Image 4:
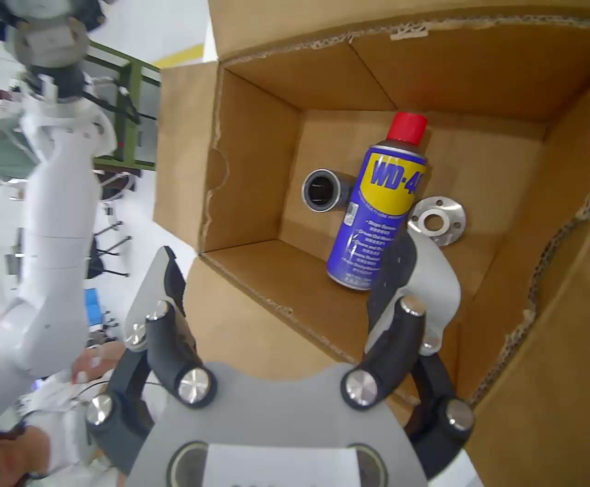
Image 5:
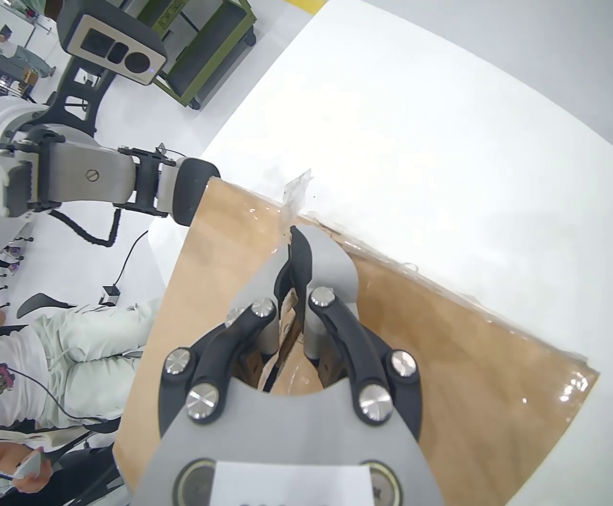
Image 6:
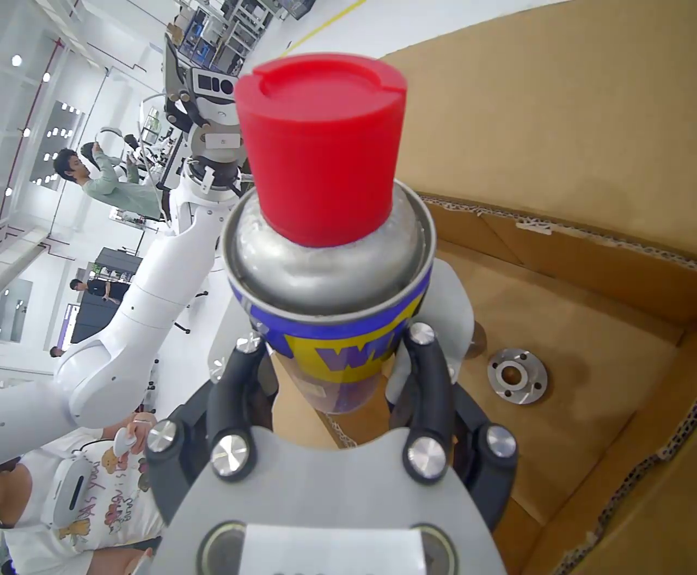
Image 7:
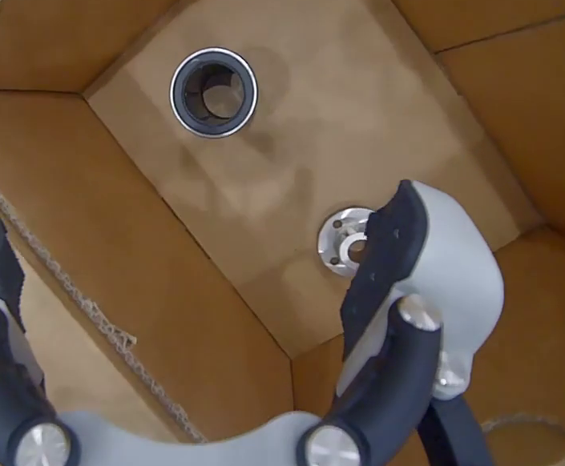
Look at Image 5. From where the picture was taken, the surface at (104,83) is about 7 inches away.
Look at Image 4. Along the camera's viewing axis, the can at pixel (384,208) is 9 inches out.
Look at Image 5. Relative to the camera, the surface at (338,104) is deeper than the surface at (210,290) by 6 inches.
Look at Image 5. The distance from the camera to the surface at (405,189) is 11 inches.
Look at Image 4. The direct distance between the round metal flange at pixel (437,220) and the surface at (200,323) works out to 12 inches.
